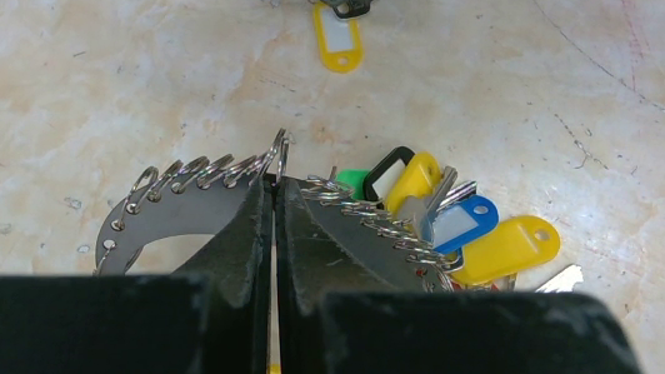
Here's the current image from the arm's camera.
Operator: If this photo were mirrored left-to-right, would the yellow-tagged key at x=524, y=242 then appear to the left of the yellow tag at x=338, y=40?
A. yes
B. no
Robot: A. yes
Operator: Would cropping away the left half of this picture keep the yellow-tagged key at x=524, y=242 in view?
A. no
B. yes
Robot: B. yes
